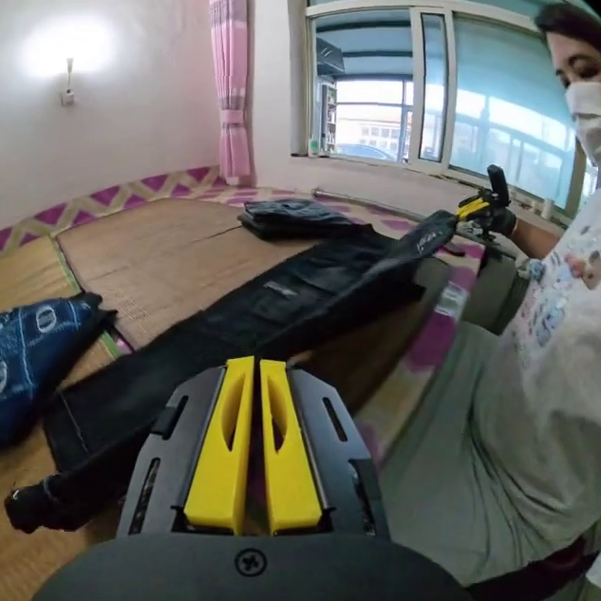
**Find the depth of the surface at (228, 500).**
about 5.4 cm

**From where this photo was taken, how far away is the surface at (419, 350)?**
about 49.4 cm

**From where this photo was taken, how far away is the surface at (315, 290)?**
about 60.1 cm

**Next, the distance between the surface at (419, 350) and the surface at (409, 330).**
about 4.9 cm

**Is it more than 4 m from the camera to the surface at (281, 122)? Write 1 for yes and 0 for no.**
0

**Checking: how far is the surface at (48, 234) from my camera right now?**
about 128.9 cm

